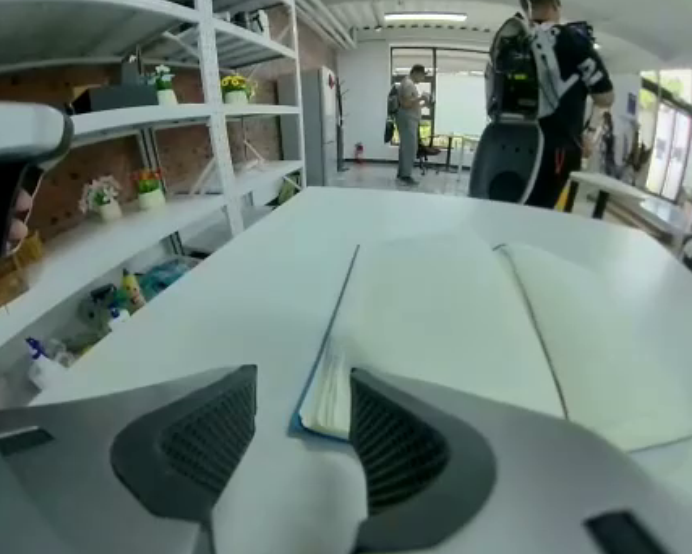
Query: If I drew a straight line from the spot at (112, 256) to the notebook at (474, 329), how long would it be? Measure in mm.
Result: Straight line: 897 mm.
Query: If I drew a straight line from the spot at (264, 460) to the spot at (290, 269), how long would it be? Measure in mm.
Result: Straight line: 171 mm.
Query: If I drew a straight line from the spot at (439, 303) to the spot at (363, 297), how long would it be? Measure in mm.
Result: Straight line: 62 mm.
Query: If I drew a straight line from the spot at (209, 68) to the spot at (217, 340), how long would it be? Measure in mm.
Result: Straight line: 1154 mm.
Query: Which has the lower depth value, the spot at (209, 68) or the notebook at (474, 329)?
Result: Looks like the notebook at (474, 329).
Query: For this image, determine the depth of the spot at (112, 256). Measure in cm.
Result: Approximately 54.8 cm.
